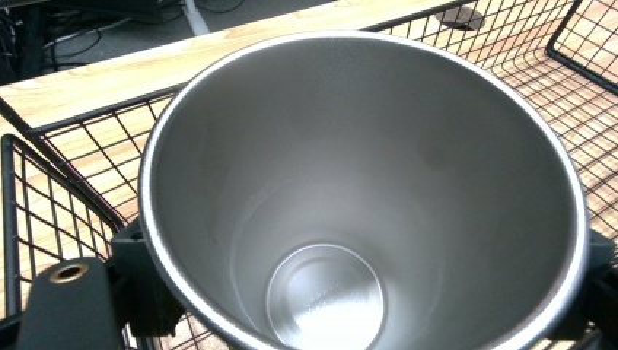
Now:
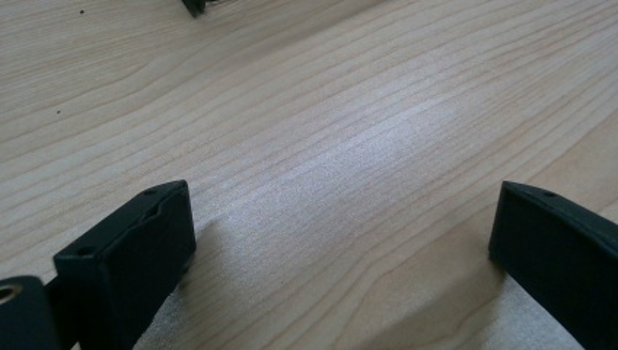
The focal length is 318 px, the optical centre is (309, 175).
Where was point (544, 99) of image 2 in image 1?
out of view
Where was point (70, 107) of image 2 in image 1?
out of view
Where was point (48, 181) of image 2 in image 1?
out of view
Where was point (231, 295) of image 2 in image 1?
out of view
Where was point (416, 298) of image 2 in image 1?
out of view
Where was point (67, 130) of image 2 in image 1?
out of view
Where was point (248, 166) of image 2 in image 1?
out of view
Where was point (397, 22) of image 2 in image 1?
out of view
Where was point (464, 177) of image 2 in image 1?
out of view
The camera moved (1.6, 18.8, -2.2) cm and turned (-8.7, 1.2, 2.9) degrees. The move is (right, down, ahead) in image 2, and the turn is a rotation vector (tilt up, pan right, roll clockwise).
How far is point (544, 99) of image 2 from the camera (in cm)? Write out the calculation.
In image 1: out of view, so can't triangulate
Depth ≈ 12.4 cm
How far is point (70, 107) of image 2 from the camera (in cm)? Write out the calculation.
In image 1: out of view, so can't triangulate
Depth ≈ 12.3 cm
